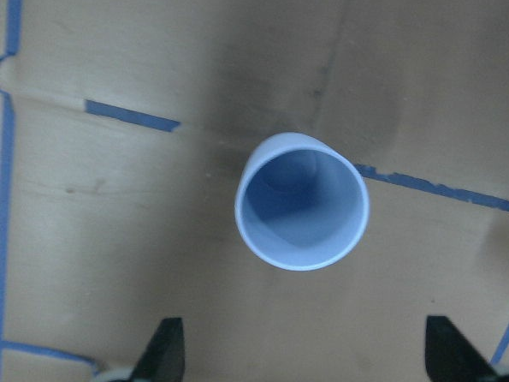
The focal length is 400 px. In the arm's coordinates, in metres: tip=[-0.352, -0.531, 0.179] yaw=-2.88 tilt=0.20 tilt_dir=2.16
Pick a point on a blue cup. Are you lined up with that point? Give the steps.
Blue cup: pixel (303, 197)
Spot straight below the gripper: (276, 184)
Error right in the image ~ 0.021 m
Error up in the image ~ -0.009 m
Image right, in the arm's axes = (cos(yaw), sin(yaw)) = (cos(-2.88), sin(-2.88)) = (-0.966, -0.259)
Image up, in the arm's axes = (-sin(yaw), cos(yaw)) = (0.259, -0.966)
Move = error right * image right + error up * image up = 0.021 * (-0.966, -0.259) + (-0.009) * (0.259, -0.966) = (-0.023, 0.003) m
Target = tip + move = (-0.352, -0.531) + (-0.023, 0.003) = (-0.375, -0.528) m
Length of the move = sqrt((-0.023)**2 + 0.003**2) = 0.023 m
Lined up (within 0.02 m)? 0.023 >= 0.02, so no
